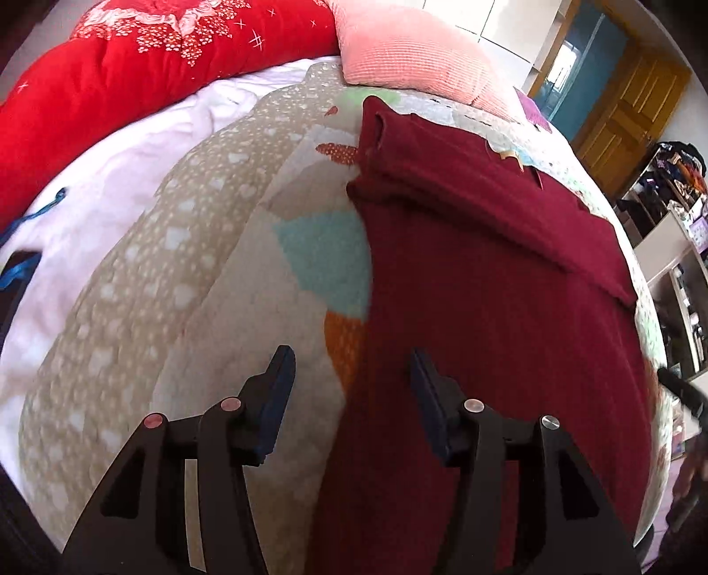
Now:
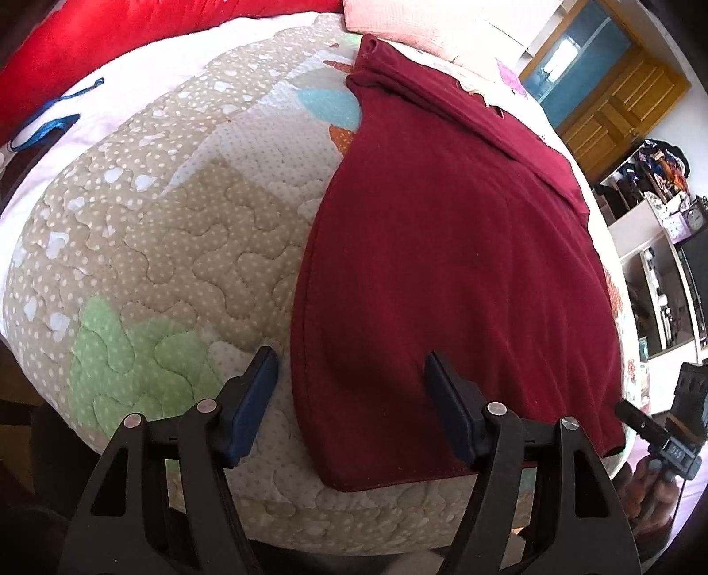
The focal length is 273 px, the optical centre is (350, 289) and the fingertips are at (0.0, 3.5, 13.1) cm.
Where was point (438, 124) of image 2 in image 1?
[477, 253]
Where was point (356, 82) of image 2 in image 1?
[362, 197]
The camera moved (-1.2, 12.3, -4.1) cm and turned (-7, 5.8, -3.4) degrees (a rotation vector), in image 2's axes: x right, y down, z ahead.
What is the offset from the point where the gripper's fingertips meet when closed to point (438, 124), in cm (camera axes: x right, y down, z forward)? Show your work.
Match in image 1: (477, 253)
Lens distortion: too large to triangulate
Depth ≈ 21.8 cm
Right of the camera ≈ 8.5 cm
Down from the camera ≈ -15.9 cm
Offset = (right, down, depth) − fingertips = (8.5, -15.9, 21.8) − (0.0, 3.5, 13.1) = (8.5, -19.4, 8.7) cm
Would closing now pinch that exact spot? no
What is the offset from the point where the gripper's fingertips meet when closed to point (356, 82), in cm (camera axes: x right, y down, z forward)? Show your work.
Match in image 1: (362, 197)
Lens distortion: too large to triangulate
Depth ≈ 22.3 cm
Right of the camera ≈ 0.6 cm
Down from the camera ≈ -21.4 cm
Offset = (right, down, depth) − fingertips = (0.6, -21.4, 22.3) − (0.0, 3.5, 13.1) = (0.6, -24.9, 9.2) cm
Would closing now pinch that exact spot? no
